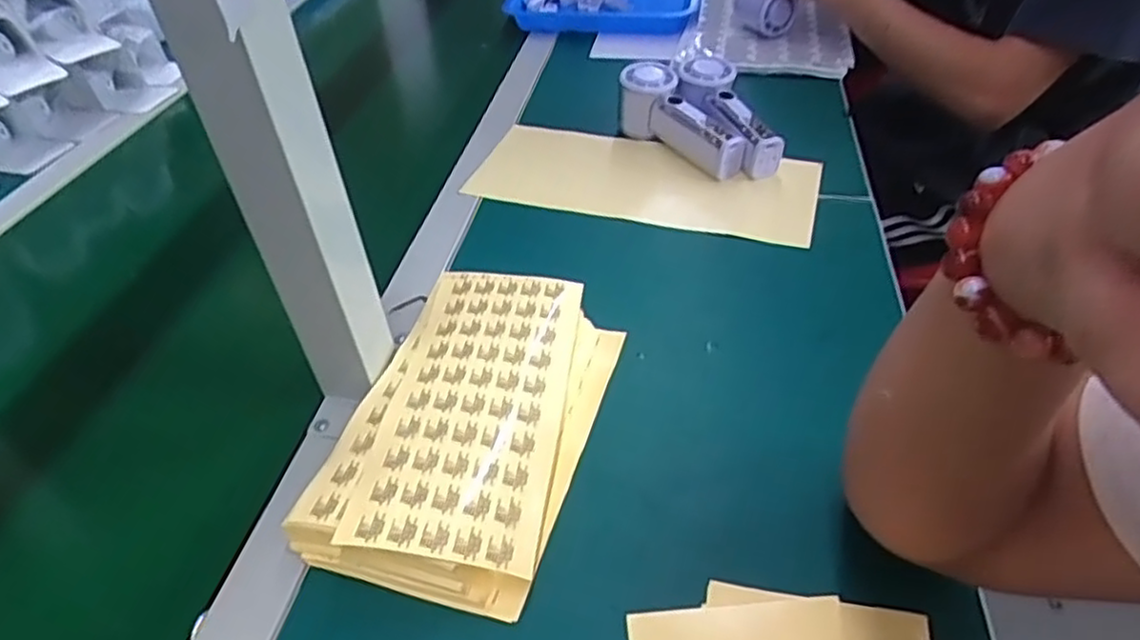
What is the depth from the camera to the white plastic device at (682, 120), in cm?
68.7
